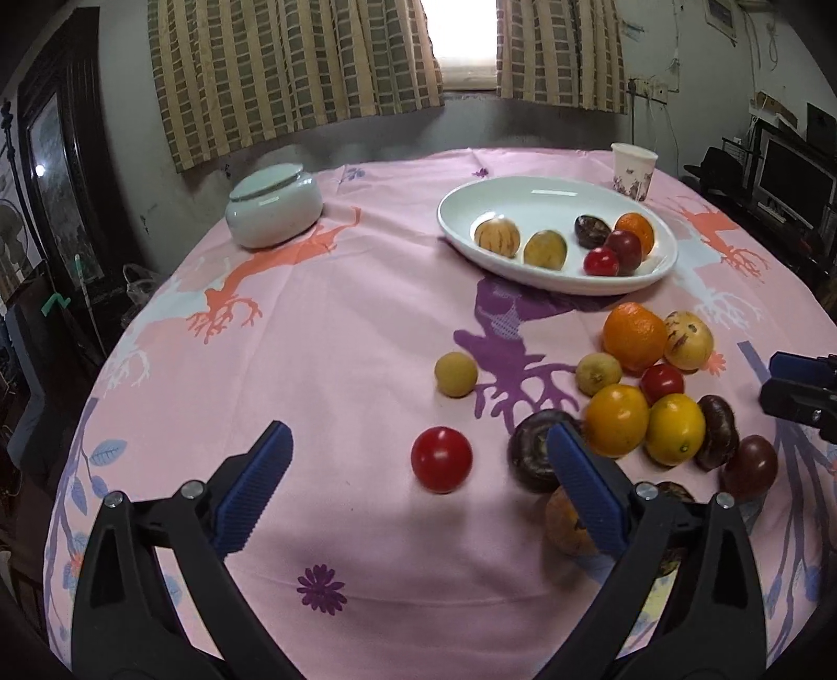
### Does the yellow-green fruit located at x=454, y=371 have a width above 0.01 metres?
Yes.

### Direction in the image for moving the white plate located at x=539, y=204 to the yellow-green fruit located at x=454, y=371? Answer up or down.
Down.

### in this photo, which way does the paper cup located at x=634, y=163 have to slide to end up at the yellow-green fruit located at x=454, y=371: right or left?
Left.

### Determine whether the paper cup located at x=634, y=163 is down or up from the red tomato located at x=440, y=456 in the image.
Up.

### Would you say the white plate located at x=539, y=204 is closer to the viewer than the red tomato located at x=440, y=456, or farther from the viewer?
Farther.

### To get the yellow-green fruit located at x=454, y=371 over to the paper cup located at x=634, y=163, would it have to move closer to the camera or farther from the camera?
Farther.

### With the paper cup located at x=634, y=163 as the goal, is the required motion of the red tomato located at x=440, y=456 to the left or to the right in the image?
Right.

